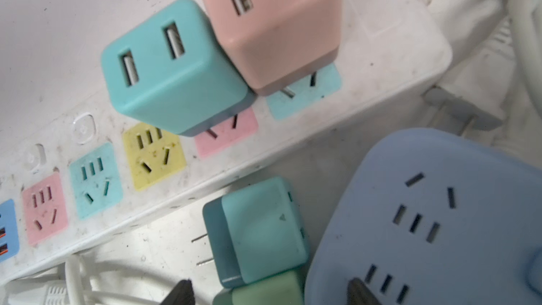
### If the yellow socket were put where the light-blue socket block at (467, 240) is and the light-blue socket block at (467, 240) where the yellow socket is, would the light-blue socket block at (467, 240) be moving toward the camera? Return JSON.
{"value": "no"}

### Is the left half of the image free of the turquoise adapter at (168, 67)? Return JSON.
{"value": "no"}

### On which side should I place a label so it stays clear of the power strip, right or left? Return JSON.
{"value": "left"}

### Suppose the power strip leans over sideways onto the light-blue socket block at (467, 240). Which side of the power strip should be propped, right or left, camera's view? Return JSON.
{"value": "right"}

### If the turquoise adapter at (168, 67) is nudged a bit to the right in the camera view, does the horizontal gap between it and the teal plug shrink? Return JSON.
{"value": "yes"}

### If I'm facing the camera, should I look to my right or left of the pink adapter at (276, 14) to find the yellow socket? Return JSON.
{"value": "right"}

